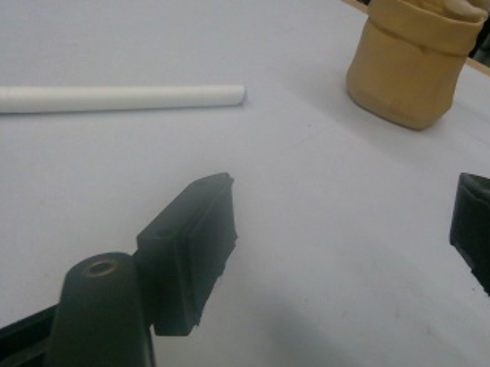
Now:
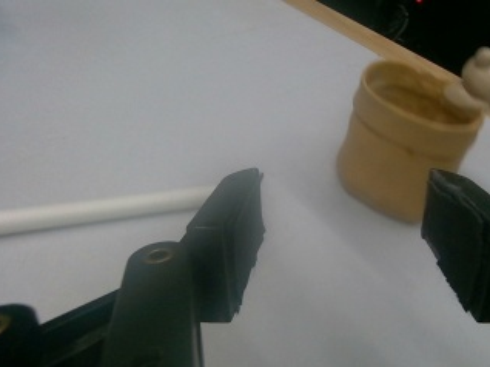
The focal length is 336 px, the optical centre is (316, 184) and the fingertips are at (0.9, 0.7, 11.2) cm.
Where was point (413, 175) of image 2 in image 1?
[425, 71]
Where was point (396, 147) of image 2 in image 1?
[410, 45]
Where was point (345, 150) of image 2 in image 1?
[358, 60]
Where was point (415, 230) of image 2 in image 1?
[426, 138]
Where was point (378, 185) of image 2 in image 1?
[390, 88]
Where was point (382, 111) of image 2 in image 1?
[400, 11]
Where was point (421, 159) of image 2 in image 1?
[432, 55]
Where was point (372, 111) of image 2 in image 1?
[389, 13]
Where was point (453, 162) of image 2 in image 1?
[459, 61]
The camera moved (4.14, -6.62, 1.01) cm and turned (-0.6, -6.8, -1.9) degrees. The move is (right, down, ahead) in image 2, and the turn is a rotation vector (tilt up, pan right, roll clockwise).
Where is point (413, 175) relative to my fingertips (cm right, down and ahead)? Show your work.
Match in image 1: (425, 71)
Lens distortion: small
Corrected for the turn = (425, 71) rotated by (0.6, 6.8, 1.9) degrees = (476, 66)
Parallax in y = 66 - 175 = -109 px
Pixels from centre = 66 - 184 = -118 px
Depth = (focal length * move down - pixels from centre * move ahead) / parallax = (336 * (-6.62) - (-118) * 1.01) / (-109) = (-2224.32 - (-119.18)) / (-109) = -2105.14 / (-109) = 19.3 cm
Right of the camera = (x - centre x) * depth / focal length = (413 - 316) * 19.3 / 336 = 5.6 cm
Down from the camera = (y - centre y) * depth / focal length = (175 - 184) * 19.3 / 336 = -0.5 cm
From the fingertips = (right, down, depth) - fingertips = (5.6, -0.5, 19.3) - (0.9, 0.7, 11.2) = (4.7, -1.2, 8.1) cm
Would the fingertips close on that exact spot? no
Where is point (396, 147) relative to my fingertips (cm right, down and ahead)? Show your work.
Match in image 1: (410, 45)
Lens distortion: small
Corrected for the turn = (410, 45) rotated by (0.6, 6.8, 1.9) degrees = (460, 39)
Parallax in y = 39 - 147 = -108 px
Pixels from centre = 39 - 184 = -145 px
Depth = (focal length * move down - pixels from centre * move ahead) / parallax = (336 * (-6.62) - (-145) * 1.01) / (-108) = (-2224.32 - (-146.45)) / (-108) = -2077.87 / (-108) = 19.2 cm
Right of the camera = (x - centre x) * depth / focal length = (396 - 316) * 19.2 / 336 = 4.6 cm
Down from the camera = (y - centre y) * depth / focal length = (147 - 184) * 19.2 / 336 = -2.1 cm
From the fingertips = (right, down, depth) - fingertips = (4.6, -2.1, 19.2) - (0.9, 0.7, 11.2) = (3.7, -2.8, 8.0) cm
Would the fingertips close on that exact spot? no
